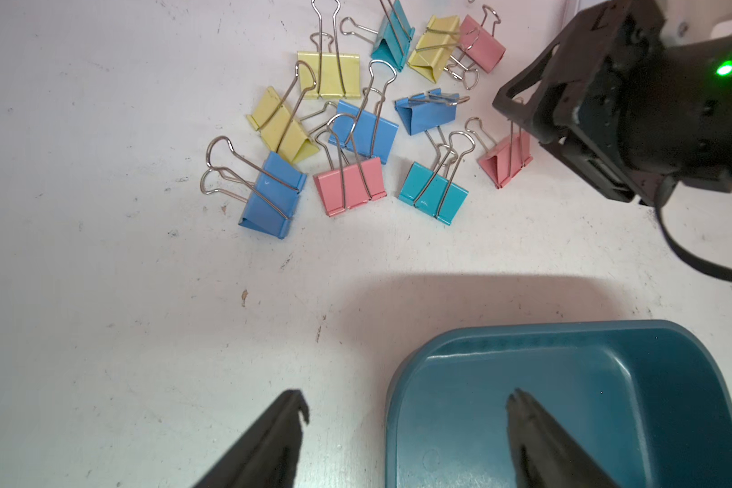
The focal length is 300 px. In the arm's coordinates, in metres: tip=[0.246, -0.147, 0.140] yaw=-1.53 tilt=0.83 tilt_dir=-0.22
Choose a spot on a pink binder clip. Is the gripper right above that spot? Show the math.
Pink binder clip: pixel (352, 185)
Going straight down, the gripper lands at: (354, 375)
Offset right in the picture: about -0.009 m
Offset up in the picture: about 0.130 m
Picture right, in the arm's axes = (cos(yaw), sin(yaw)) = (cos(-1.53), sin(-1.53)) = (0.041, -0.999)
Picture up, in the arm's axes = (-sin(yaw), cos(yaw)) = (0.999, 0.041)
Move = offset right * picture right + offset up * picture up = -0.009 * (0.041, -0.999) + 0.130 * (0.999, 0.041) = (0.130, 0.014) m
Goal = tip + move = (0.246, -0.147) + (0.130, 0.014) = (0.376, -0.133) m
Distance to move = sqrt(0.130^2 + 0.014^2) = 0.131 m
Lined up (within 0.02 m)? 0.131 >= 0.02, so no
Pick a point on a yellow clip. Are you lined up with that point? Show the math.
Yellow clip: pixel (430, 57)
Going straight down, the gripper lands at: (354, 375)
Offset right in the picture: about 0.057 m
Offset up in the picture: about 0.259 m
Picture right, in the arm's axes = (cos(yaw), sin(yaw)) = (cos(-1.53), sin(-1.53)) = (0.041, -0.999)
Picture up, in the arm's axes = (-sin(yaw), cos(yaw)) = (0.999, 0.041)
Move = offset right * picture right + offset up * picture up = 0.057 * (0.041, -0.999) + 0.259 * (0.999, 0.041) = (0.261, -0.046) m
Goal = tip + move = (0.246, -0.147) + (0.261, -0.046) = (0.507, -0.193) m
Distance to move = sqrt(0.261^2 + (-0.046)^2) = 0.265 m
Lined up (within 0.02 m)? 0.265 >= 0.02, so no
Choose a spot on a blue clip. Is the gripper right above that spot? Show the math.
Blue clip: pixel (426, 110)
Going straight down, the gripper lands at: (354, 375)
Offset right in the picture: about 0.052 m
Offset up in the picture: about 0.204 m
Picture right, in the arm's axes = (cos(yaw), sin(yaw)) = (cos(-1.53), sin(-1.53)) = (0.041, -0.999)
Picture up, in the arm's axes = (-sin(yaw), cos(yaw)) = (0.999, 0.041)
Move = offset right * picture right + offset up * picture up = 0.052 * (0.041, -0.999) + 0.204 * (0.999, 0.041) = (0.206, -0.044) m
Goal = tip + move = (0.246, -0.147) + (0.206, -0.044) = (0.452, -0.191) m
Distance to move = sqrt(0.206^2 + (-0.044)^2) = 0.211 m
Lined up (within 0.02 m)? 0.211 >= 0.02, so no
